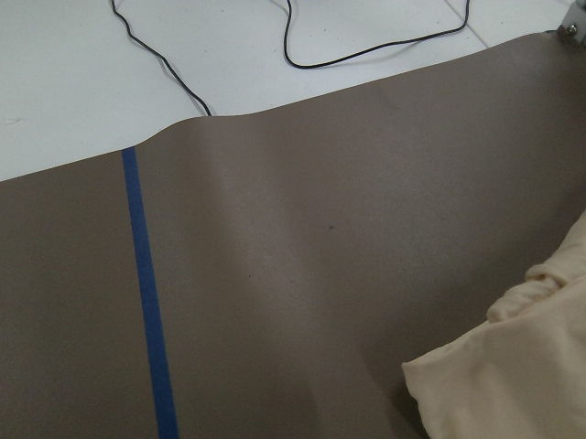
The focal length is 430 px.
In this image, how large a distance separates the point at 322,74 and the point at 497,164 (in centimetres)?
27.4

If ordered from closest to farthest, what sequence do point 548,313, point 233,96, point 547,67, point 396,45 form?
1. point 548,313
2. point 547,67
3. point 233,96
4. point 396,45

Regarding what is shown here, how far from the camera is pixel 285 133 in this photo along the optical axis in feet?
1.045

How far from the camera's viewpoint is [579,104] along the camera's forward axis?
0.316 metres

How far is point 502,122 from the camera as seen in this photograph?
31.2cm

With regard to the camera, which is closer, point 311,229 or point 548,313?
point 548,313

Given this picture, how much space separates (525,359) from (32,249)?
29.5cm

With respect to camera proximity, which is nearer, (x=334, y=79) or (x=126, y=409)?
(x=126, y=409)

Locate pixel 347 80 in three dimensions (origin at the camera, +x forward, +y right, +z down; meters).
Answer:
(0.499, 0.063, -0.167)

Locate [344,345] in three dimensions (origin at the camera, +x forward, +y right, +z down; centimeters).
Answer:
(23.5, 2.8, 6.8)

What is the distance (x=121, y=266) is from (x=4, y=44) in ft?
1.622

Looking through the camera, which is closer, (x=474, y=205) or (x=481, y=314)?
(x=481, y=314)

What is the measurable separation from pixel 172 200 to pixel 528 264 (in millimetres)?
230

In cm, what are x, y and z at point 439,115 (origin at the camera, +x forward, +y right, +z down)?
(31.9, 11.0, -8.0)

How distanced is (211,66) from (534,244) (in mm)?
417

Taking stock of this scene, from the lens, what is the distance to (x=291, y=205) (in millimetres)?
285

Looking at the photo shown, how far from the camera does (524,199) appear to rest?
0.908 ft

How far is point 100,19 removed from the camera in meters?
0.589

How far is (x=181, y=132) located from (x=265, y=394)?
0.198 meters

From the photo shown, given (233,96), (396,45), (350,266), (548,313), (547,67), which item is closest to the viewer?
(548,313)

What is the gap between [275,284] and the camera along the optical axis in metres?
0.256

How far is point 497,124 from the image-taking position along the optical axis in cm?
31.1

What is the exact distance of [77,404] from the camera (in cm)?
22.7
